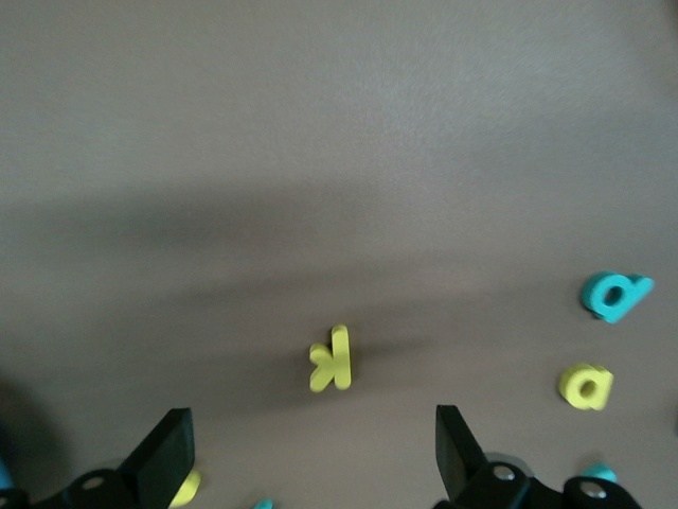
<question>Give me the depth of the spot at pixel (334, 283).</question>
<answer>8.3 inches</answer>
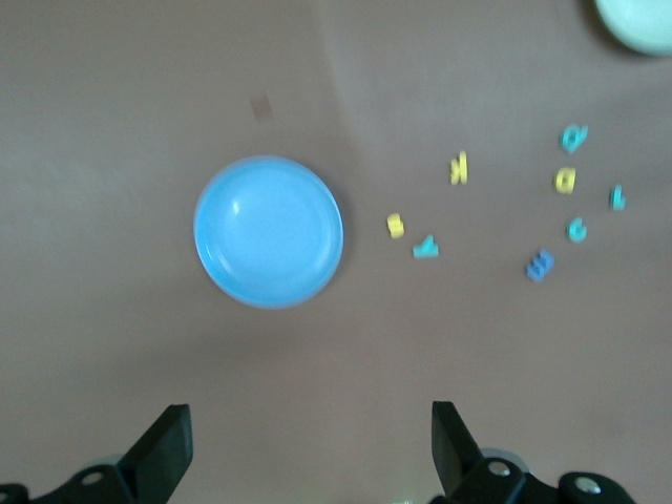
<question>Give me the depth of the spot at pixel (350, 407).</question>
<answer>24.3 inches</answer>
